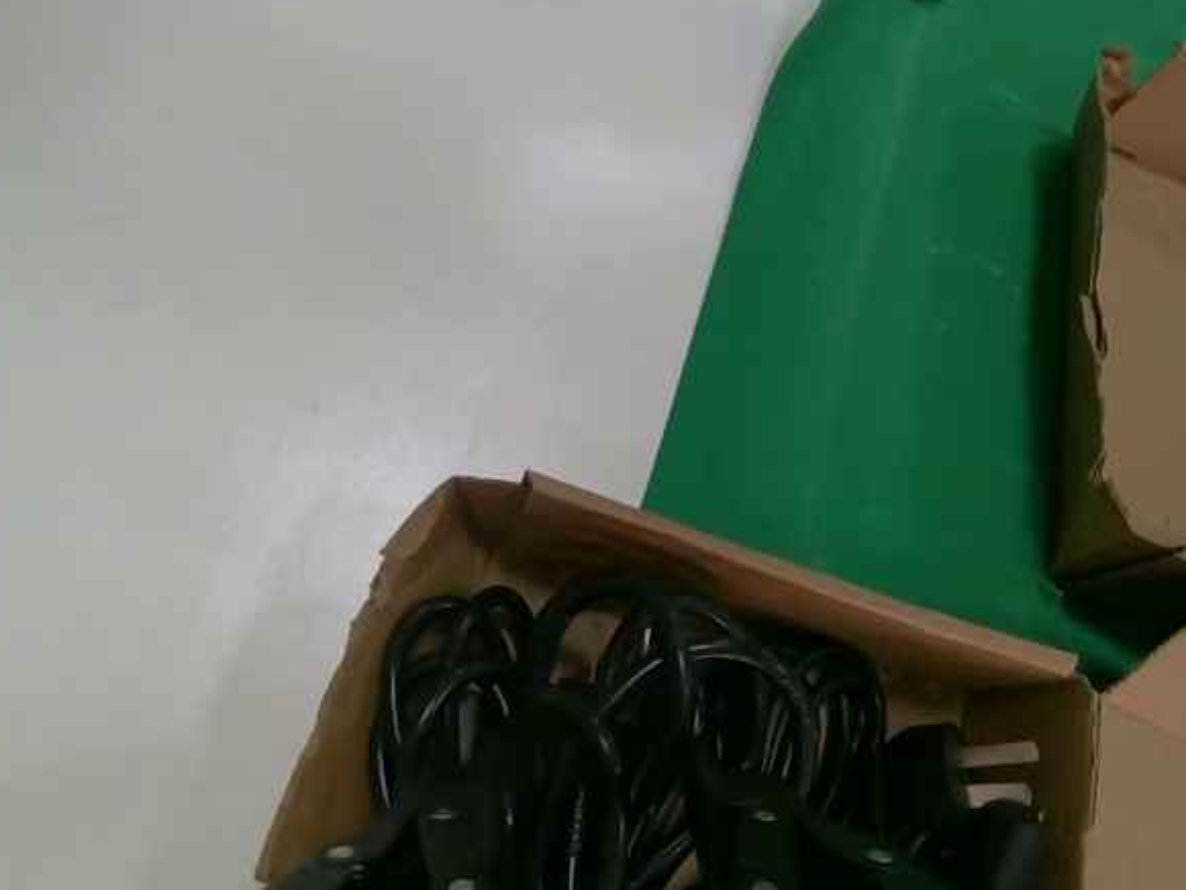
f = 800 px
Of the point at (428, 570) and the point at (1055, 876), the point at (1055, 876) is higher.
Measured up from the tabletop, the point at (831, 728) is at 0.017m.
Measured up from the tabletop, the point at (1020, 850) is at 0.060m.
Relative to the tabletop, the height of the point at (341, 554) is 0.000m.
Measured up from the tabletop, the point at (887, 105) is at 0.022m.
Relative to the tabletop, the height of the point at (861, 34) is 0.025m.
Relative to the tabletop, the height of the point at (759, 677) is 0.038m.
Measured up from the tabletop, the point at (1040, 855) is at 0.058m.
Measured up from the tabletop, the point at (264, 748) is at 0.000m.
